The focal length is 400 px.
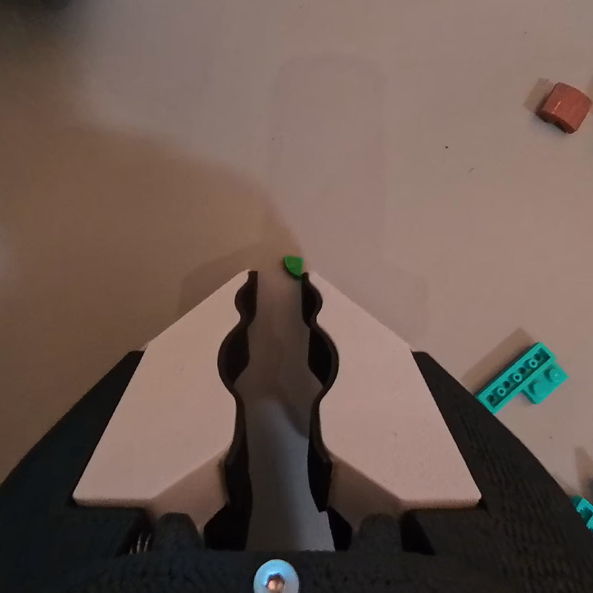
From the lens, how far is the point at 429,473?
0.07 metres

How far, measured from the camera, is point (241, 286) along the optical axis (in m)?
0.12

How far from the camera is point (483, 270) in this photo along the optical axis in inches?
6.30

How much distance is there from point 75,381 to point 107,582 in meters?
0.11

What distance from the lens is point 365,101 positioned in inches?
6.97

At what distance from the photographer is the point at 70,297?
0.15 meters

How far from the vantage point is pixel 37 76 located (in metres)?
0.18

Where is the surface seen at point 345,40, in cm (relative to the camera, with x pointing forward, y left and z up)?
(18.4, -2.1, 11.5)

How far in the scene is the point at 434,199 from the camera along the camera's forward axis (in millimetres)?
167

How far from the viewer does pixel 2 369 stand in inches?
5.73

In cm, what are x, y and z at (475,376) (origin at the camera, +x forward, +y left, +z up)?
(15.0, -6.6, -3.0)

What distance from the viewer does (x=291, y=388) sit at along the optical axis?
0.15 meters

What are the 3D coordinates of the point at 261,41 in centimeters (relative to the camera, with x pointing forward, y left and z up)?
(18.3, 1.6, 11.5)

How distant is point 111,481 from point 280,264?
0.11 metres
